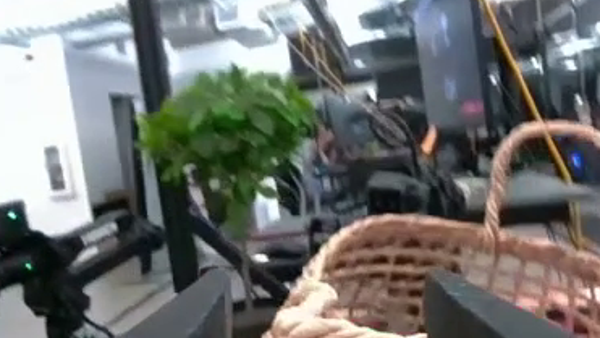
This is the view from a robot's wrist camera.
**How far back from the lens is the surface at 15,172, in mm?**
4872 mm.

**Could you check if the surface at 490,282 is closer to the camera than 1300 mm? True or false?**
True.

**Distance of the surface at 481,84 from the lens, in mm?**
1031 mm.

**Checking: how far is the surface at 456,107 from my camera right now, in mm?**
1227 mm.

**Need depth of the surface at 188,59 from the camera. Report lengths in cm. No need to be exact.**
518 cm.

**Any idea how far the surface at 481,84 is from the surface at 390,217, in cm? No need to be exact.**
63 cm.

